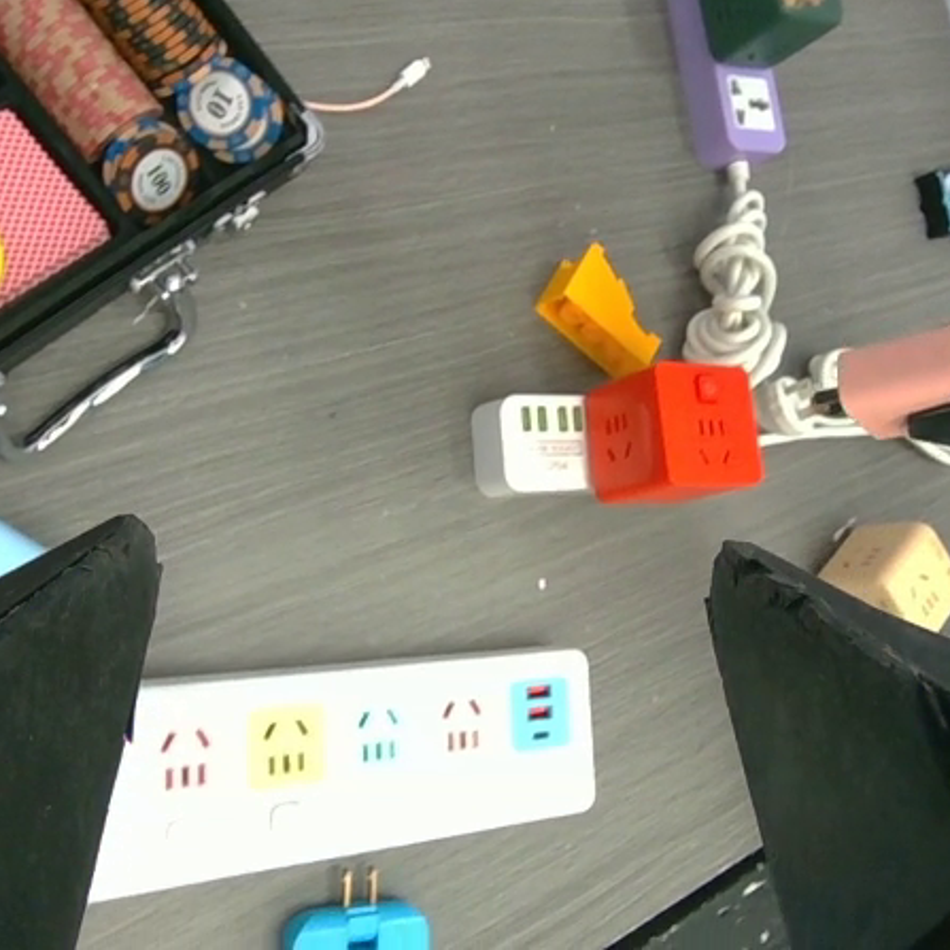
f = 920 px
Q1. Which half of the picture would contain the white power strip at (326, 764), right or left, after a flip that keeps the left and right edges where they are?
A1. left

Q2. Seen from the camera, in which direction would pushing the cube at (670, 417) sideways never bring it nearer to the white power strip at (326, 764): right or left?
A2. right

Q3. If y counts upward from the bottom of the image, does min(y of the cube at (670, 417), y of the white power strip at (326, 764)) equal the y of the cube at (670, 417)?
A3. no

